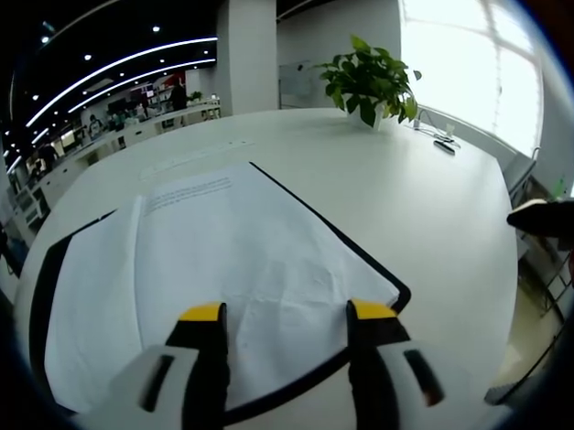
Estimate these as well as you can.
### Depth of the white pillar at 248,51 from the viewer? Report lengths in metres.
1.874

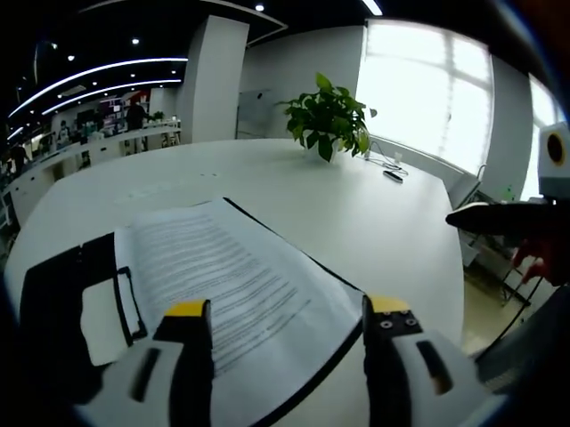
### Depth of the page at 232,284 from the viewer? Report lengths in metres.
0.173

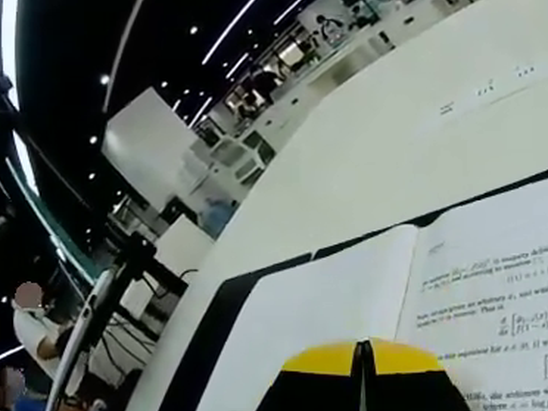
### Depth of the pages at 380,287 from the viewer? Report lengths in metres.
0.148

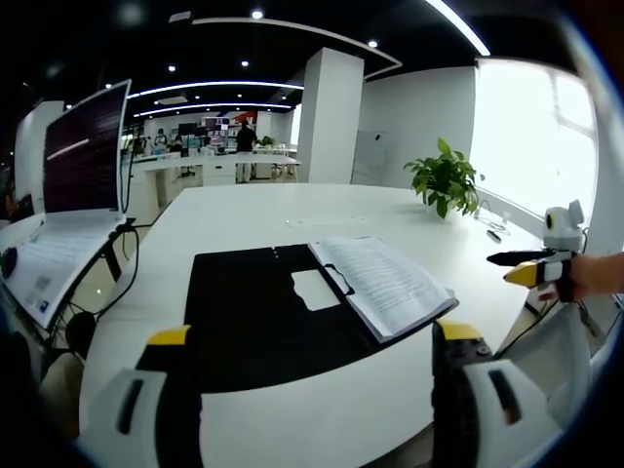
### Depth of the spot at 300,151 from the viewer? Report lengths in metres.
3.052

